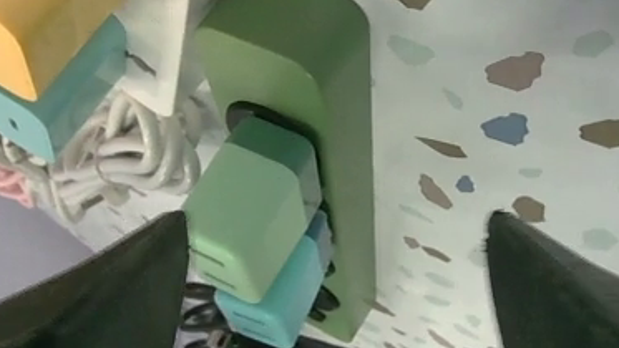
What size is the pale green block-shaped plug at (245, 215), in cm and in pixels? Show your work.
Physical span ≈ 5.3 cm
Endpoints: (206, 278), (297, 134)
Span in the image = √((297 - 206)² + (278 - 134)²) = 170 px
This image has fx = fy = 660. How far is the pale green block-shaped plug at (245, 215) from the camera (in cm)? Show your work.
Distance = focal length × physical span / span in the image = 660 × 5.3 / 170 = 20.6 cm
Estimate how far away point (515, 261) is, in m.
0.126
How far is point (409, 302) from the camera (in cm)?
36.1
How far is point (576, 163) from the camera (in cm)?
19.7
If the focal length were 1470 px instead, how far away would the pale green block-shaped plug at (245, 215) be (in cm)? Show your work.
Distance = focal length × physical span / span in the image = 1470 × 5.3 / 170 = 45.8 cm
